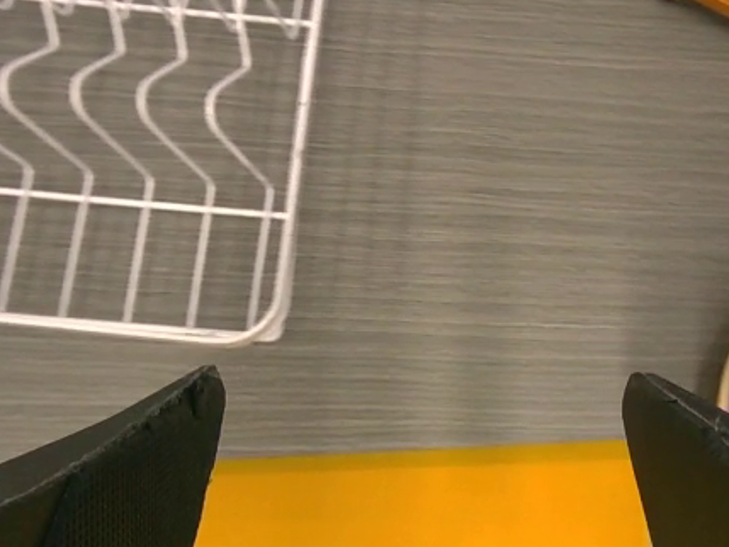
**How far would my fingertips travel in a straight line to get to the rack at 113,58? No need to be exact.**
322 mm.

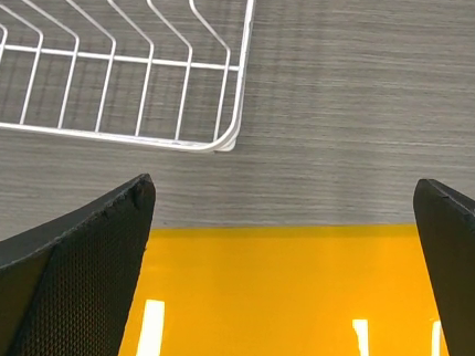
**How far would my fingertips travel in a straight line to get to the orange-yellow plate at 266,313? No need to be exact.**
193 mm.

